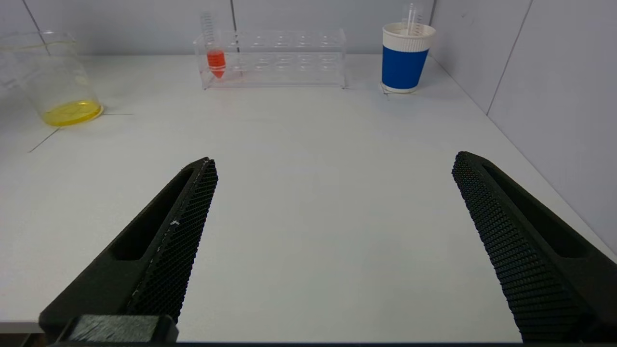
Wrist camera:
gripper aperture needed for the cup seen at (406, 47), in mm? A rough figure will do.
around 64 mm
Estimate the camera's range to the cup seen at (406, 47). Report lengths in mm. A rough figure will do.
around 449 mm
